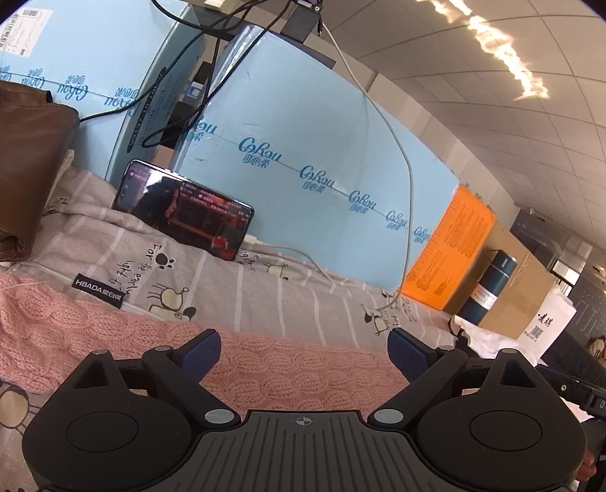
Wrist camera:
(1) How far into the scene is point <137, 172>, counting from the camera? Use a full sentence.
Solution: From the lens, point <137, 172> is about 10.7 inches away.
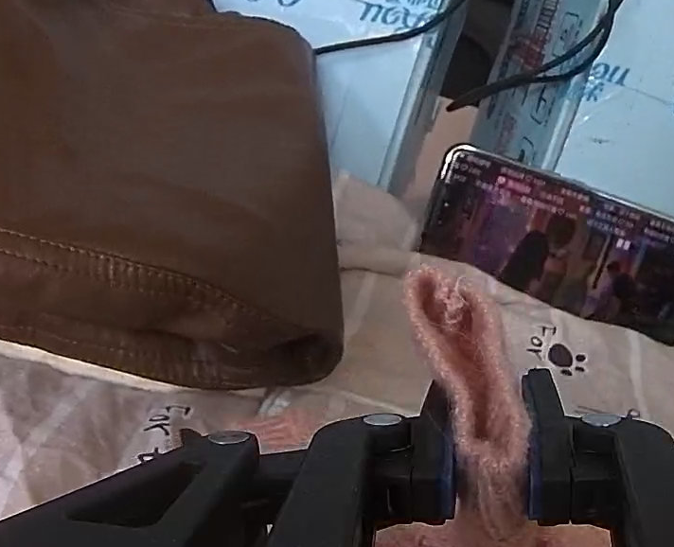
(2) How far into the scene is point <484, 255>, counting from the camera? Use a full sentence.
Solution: From the lens, point <484, 255> is about 14.3 inches away.
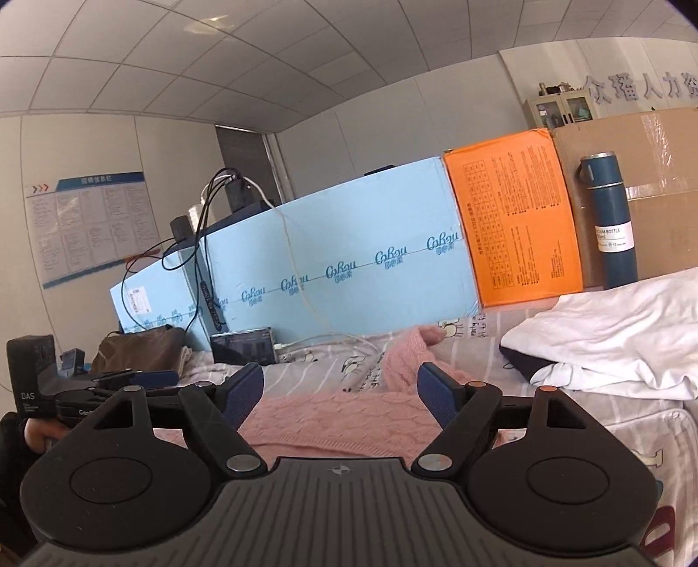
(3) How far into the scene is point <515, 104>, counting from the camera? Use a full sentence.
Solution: From the lens, point <515, 104> is about 120.2 inches away.
